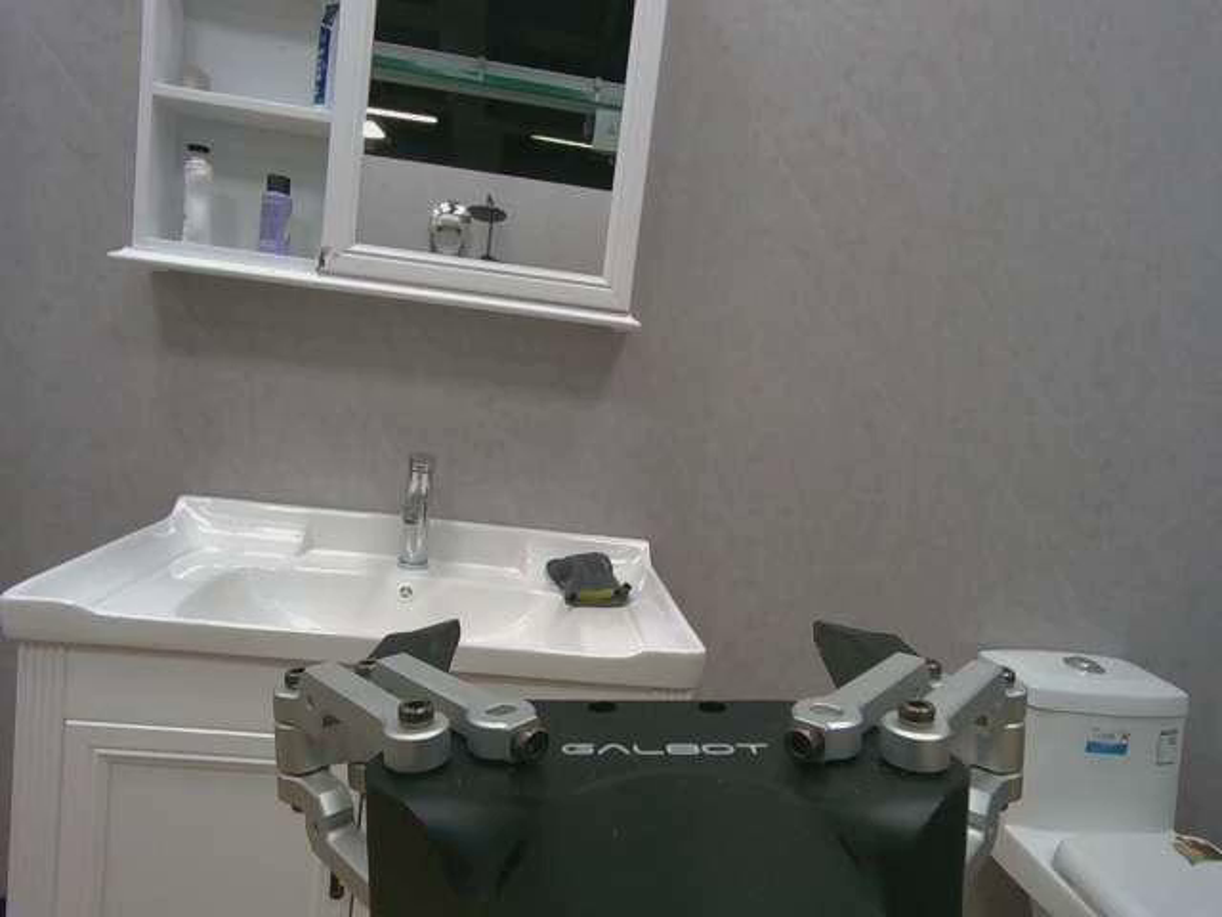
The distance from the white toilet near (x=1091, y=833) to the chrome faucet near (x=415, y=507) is 122.5 centimeters.
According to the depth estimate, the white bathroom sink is 103.3 centimeters from the camera.
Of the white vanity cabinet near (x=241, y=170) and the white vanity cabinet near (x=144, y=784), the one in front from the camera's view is the white vanity cabinet near (x=144, y=784).
